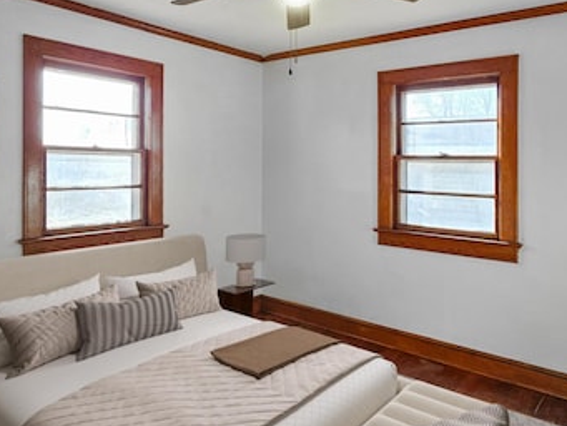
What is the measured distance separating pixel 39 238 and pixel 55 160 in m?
0.61

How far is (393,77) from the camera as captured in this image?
4.30 m

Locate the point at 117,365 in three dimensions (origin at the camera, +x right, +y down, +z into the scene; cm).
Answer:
(-91, 84, 271)

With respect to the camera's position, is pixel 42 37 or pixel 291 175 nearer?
pixel 42 37

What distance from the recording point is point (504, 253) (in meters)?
3.70

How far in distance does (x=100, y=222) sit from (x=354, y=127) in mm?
2361

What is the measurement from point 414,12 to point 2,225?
3.26 m

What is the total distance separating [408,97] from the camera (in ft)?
14.2

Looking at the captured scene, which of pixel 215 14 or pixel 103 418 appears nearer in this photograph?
pixel 103 418

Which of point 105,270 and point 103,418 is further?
point 105,270

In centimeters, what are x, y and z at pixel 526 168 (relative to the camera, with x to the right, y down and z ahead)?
(178, -32, 361)

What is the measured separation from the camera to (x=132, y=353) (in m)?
2.87

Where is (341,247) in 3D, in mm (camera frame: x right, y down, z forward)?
(561, 335, 4724)

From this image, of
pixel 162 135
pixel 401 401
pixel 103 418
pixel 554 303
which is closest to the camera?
pixel 103 418

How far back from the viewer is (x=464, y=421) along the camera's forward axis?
6.65ft

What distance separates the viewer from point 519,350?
3.64 meters

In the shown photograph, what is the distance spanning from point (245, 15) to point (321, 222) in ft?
6.49

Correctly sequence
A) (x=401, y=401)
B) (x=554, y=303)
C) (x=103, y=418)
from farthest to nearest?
(x=554, y=303) → (x=401, y=401) → (x=103, y=418)

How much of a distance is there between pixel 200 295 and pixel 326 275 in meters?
1.60

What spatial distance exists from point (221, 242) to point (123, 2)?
2.24 metres

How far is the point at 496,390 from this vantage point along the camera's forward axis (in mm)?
3569

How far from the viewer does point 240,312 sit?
4285 millimetres

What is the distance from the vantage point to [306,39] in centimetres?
458
